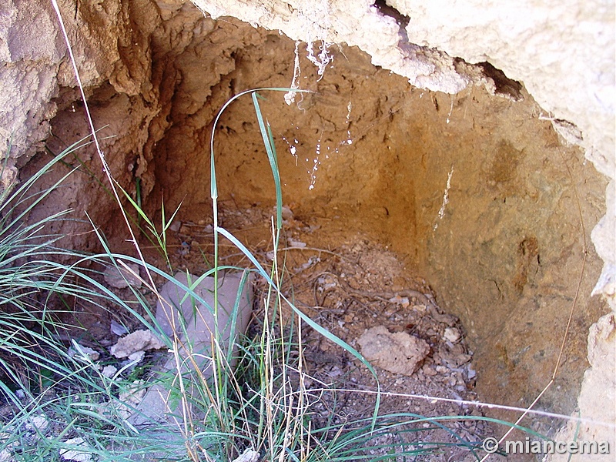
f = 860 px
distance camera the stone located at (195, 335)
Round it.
around 1.4 m
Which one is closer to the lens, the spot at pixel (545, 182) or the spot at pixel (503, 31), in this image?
the spot at pixel (503, 31)
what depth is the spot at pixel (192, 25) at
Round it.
around 1.4 m
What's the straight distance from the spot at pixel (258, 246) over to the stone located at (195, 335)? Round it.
around 0.3 m
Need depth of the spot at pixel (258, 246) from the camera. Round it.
around 1.7 m
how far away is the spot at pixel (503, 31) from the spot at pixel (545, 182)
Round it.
around 0.3 m
